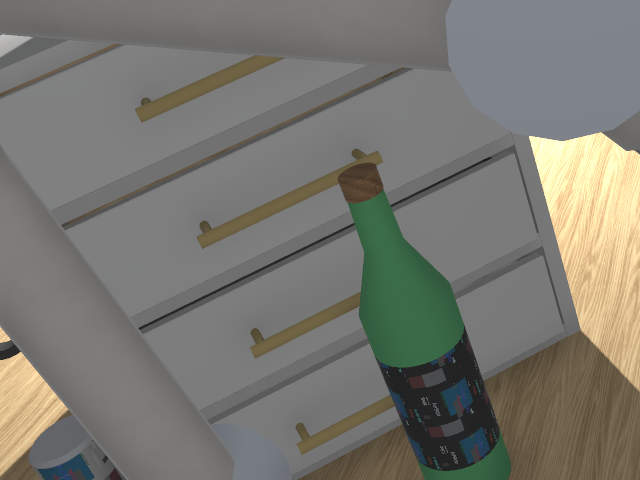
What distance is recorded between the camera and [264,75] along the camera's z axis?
0.656 metres

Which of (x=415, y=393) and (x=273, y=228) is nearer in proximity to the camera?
(x=415, y=393)

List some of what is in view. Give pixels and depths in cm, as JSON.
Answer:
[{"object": "bottle", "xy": [421, 345], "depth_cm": 63.3}]

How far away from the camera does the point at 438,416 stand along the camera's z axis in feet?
2.174

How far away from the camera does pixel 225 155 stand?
67.0cm

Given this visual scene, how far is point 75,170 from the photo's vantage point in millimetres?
636

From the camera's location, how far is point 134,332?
591 mm

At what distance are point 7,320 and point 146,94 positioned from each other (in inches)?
7.76

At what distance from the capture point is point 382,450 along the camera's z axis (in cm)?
80.0

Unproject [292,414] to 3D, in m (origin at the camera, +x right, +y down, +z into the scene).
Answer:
(-0.025, 0.160, 0.767)

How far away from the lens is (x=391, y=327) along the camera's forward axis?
62.9cm

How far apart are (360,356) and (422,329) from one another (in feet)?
0.499

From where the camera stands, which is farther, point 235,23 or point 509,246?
point 509,246

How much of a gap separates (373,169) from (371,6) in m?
0.244

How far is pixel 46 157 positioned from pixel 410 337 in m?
0.304

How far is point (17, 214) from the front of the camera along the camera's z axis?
0.534 meters

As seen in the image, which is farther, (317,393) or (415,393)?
(317,393)

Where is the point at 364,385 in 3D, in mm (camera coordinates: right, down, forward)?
(41, 135, 780)
